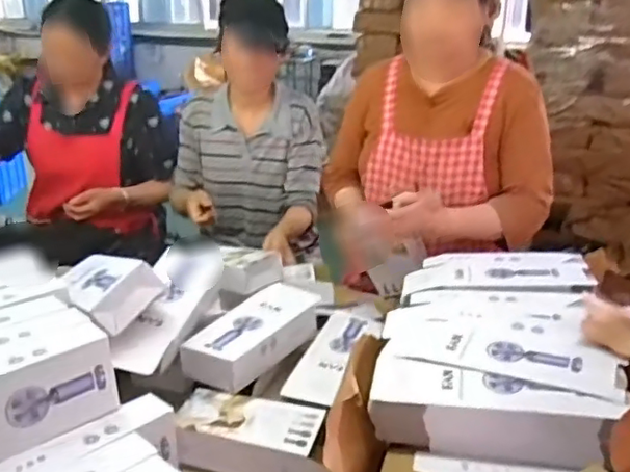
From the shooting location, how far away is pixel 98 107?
157.3 cm

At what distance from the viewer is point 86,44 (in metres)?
1.515

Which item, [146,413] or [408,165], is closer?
[146,413]

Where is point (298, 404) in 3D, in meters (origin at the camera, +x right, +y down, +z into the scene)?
(-0.022, 0.226, 0.852)

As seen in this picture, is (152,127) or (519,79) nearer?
(519,79)

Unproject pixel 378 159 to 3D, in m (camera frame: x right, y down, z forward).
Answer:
(0.125, -0.149, 1.239)

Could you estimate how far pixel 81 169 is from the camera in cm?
161.5

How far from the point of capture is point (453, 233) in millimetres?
1139

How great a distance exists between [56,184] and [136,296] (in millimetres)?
910

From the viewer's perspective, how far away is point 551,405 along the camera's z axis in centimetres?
69.8

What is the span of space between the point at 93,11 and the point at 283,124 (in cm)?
53.6

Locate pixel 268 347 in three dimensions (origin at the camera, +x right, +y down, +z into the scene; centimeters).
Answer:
(-6.7, 16.3, 92.5)

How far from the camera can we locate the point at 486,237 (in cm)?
114.7

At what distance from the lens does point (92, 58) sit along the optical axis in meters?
1.533

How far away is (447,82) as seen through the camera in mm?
1174

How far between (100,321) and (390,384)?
374 millimetres

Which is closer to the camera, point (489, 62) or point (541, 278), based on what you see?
point (541, 278)

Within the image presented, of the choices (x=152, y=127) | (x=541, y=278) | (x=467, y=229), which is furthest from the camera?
(x=152, y=127)

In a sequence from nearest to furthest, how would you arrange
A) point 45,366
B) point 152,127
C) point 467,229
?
point 45,366, point 467,229, point 152,127

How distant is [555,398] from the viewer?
0.706m

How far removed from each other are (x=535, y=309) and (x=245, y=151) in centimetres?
80.1

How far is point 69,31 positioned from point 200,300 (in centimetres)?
86.2

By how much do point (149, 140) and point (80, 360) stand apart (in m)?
0.970
